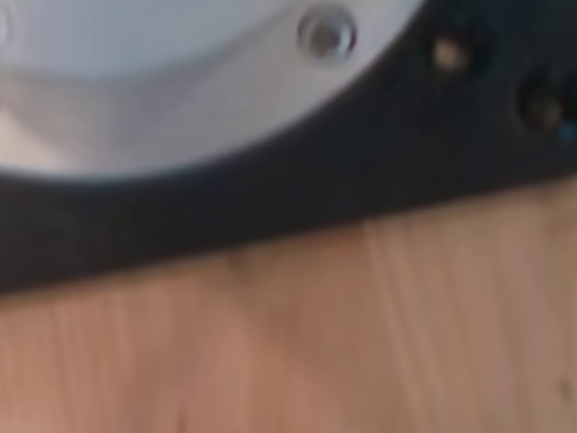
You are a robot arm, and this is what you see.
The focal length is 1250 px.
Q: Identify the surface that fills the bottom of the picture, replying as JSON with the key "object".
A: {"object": "wooden surface"}
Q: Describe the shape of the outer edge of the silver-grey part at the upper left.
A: Its outer edge is a smooth, rounded curve, like part of a circle.
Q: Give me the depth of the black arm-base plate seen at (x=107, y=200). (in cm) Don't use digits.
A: Eighteen centimetres.
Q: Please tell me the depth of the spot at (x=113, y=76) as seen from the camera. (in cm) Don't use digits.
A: Fifteen centimetres.
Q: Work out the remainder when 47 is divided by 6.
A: The remainder is 5.
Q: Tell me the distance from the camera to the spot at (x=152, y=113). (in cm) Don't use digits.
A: Seventeen centimetres.
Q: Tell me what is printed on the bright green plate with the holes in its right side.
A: The plate with holes in its right side is black, not green, and no printing can be made out on it.
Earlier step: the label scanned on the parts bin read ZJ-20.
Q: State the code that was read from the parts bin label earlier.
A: The parts bin label read ZJ-20.
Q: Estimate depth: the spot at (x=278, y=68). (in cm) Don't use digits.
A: Seventeen centimetres.
